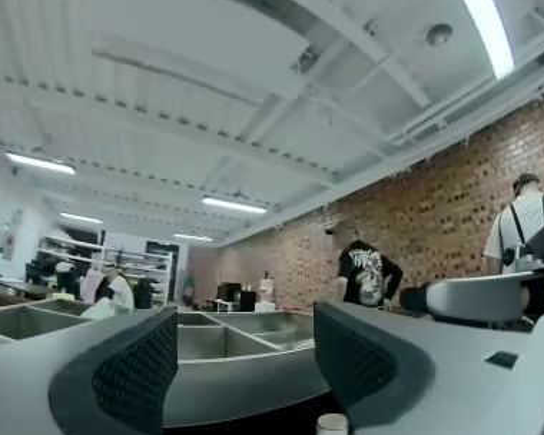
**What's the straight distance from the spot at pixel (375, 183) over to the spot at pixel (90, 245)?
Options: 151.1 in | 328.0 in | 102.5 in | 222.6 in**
222.6 in

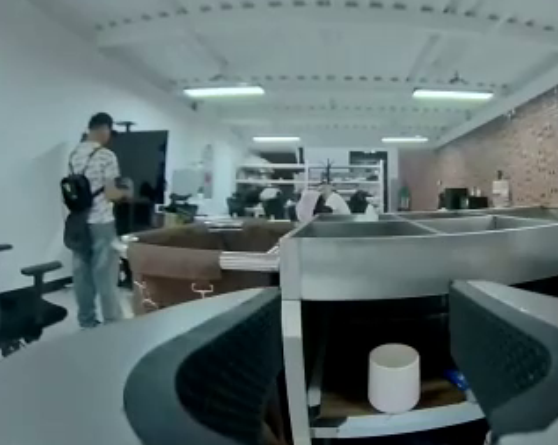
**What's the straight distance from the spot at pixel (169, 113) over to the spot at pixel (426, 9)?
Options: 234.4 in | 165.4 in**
165.4 in

